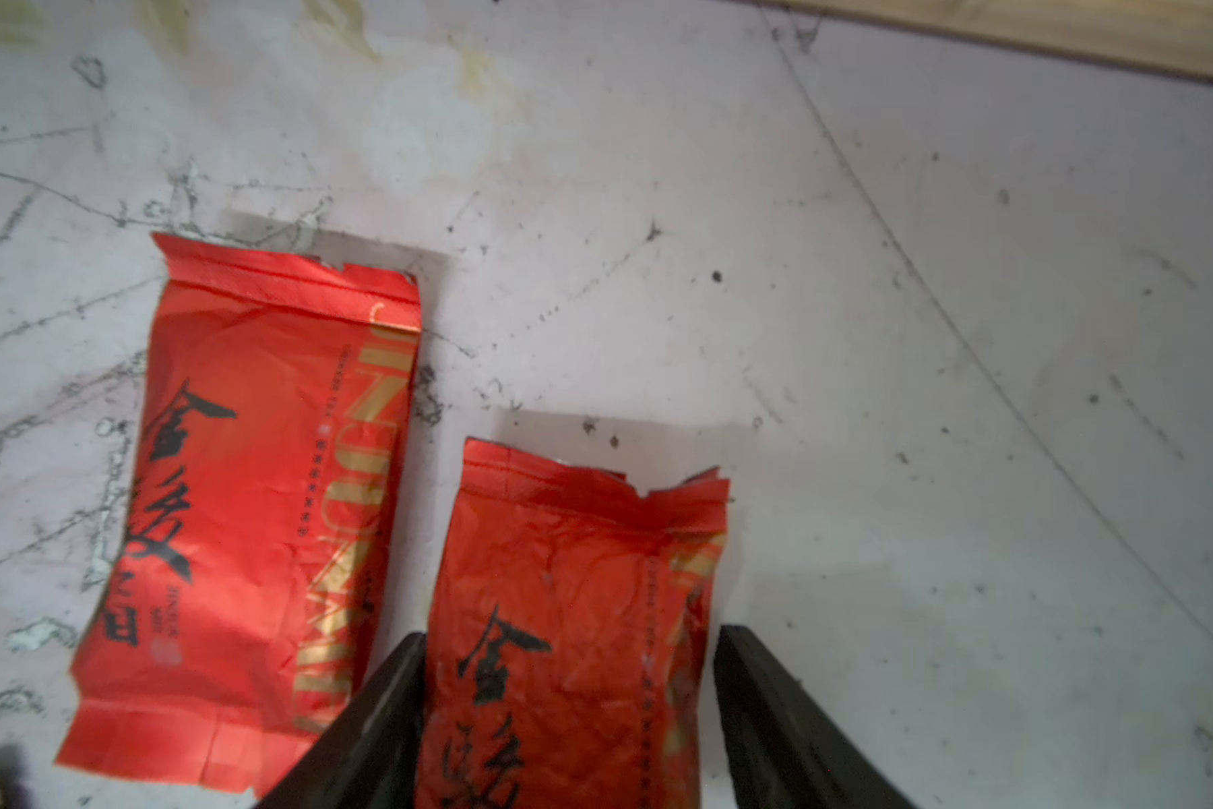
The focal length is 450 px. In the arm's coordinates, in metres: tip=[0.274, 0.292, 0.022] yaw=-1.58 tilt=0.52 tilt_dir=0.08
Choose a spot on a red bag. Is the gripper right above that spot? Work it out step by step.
Red bag: pixel (567, 638)
Spot straight below the gripper: (575, 654)
Error right in the image: about 0.000 m
Error up in the image: about 0.011 m
Image right, in the arm's axes = (cos(yaw), sin(yaw)) = (cos(-1.58), sin(-1.58)) = (-0.009, -1.000)
Image up, in the arm's axes = (-sin(yaw), cos(yaw)) = (1.000, -0.009)
Move = error right * image right + error up * image up = 0.000 * (-0.009, -1.000) + 0.011 * (1.000, -0.009) = (0.011, 0.000) m
Goal = tip + move = (0.274, 0.292) + (0.011, 0.000) = (0.285, 0.292) m
Distance to move = sqrt(0.011^2 + 0.000^2) = 0.011 m
Lined up (within 0.02 m)? 0.011 < 0.02, so yes
